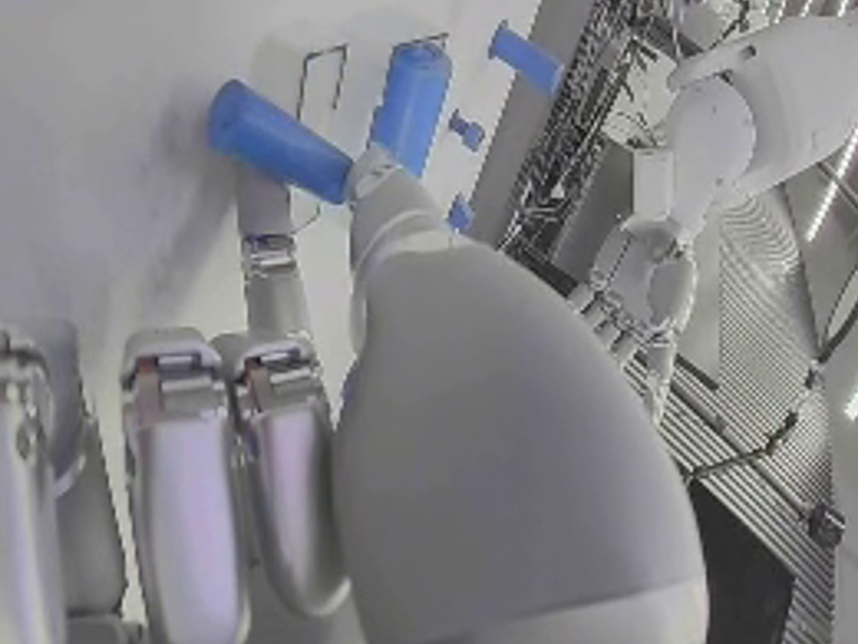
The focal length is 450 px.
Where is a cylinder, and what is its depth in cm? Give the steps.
Position in the image: (407, 113)
Endpoints: (383, 97), (440, 113)
Size in the image = sqrt((440 - 383)**2 + (113 - 97)**2) = 59 px
Actual size ~ 2.3 cm
Depth = focal length * actual size / size in the image = 450 * 2.3 / 59 = 17.5 cm
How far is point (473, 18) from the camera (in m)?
0.219
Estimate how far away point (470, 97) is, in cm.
26.5
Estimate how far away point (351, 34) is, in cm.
14.8
